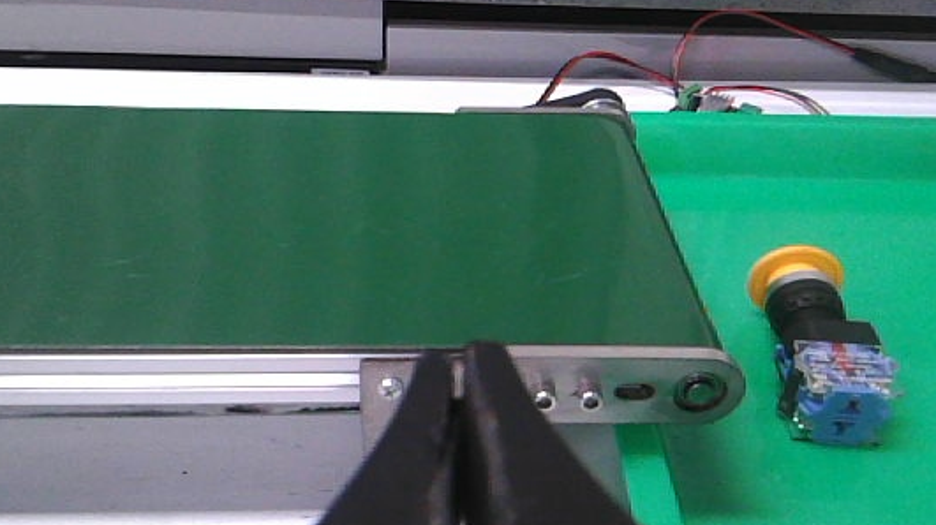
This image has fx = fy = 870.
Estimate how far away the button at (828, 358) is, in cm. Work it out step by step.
Actual size ≈ 8.2 cm
Edge pixels: (802, 246), (850, 446)
Size in pixels = √((850 - 802)² + (446 - 246)²) = 206 px
Distance from the camera = focal length · actual size / size in pixels = 870 · 8.2 / 206 = 34.6 cm
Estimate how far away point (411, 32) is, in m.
0.57
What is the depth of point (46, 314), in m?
0.27
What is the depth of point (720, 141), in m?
0.47
